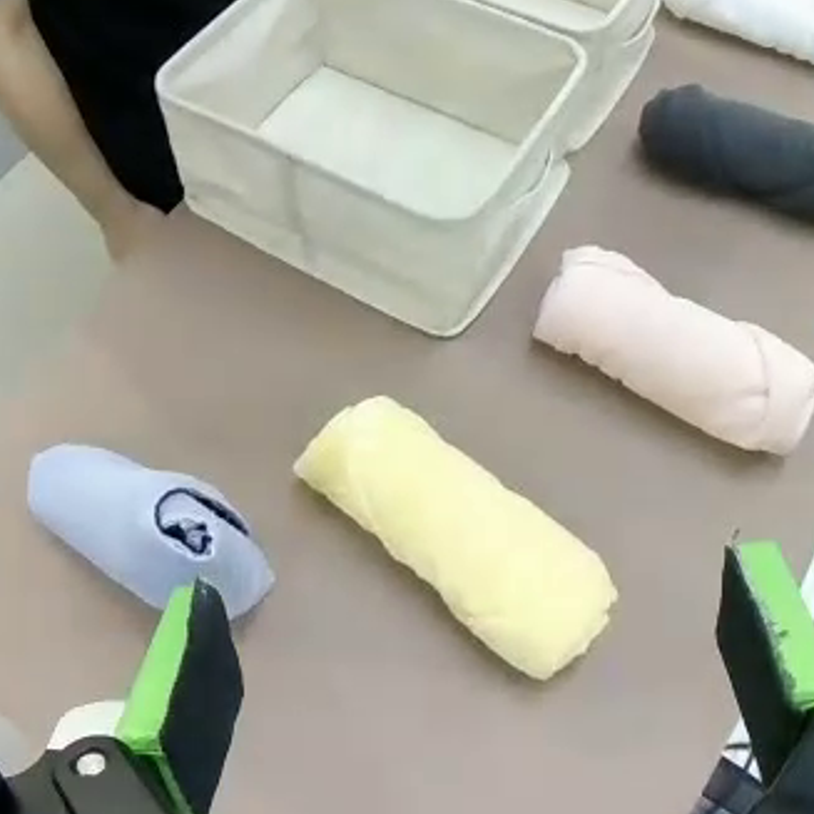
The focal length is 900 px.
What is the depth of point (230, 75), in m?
0.736
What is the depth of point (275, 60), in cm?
78.3
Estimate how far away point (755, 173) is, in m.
0.726
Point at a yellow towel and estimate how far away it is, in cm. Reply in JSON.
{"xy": [514, 573], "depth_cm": 53.7}
